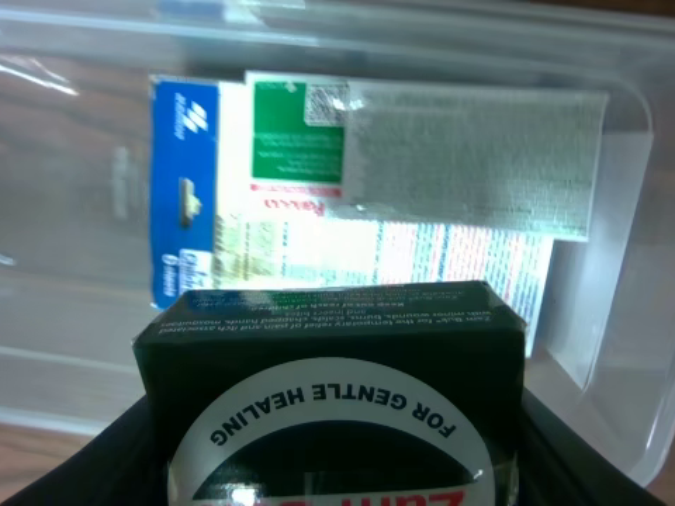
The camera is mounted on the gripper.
depth of the dark box at column 328, row 387
Round it. Reply in plain English. Answer: The camera sees the dark box at column 328, row 387 at a depth of 7 cm.
depth of the surface at column 464, row 429
Round it. Reply in plain English. Answer: The camera sees the surface at column 464, row 429 at a depth of 7 cm.
depth of the surface at column 90, row 460
Round it. Reply in plain English. Answer: The camera sees the surface at column 90, row 460 at a depth of 6 cm.
depth of the surface at column 218, row 442
Round it. Reply in plain English. Answer: The camera sees the surface at column 218, row 442 at a depth of 7 cm.
depth of the surface at column 265, row 319
Round it. Reply in plain English. Answer: The camera sees the surface at column 265, row 319 at a depth of 8 cm.
depth of the surface at column 331, row 378
Round it. Reply in plain English. Answer: The camera sees the surface at column 331, row 378 at a depth of 7 cm.
Find the depth of the surface at column 428, row 439. Round it. Reply in plain English. Answer: The surface at column 428, row 439 sits 7 cm from the camera.
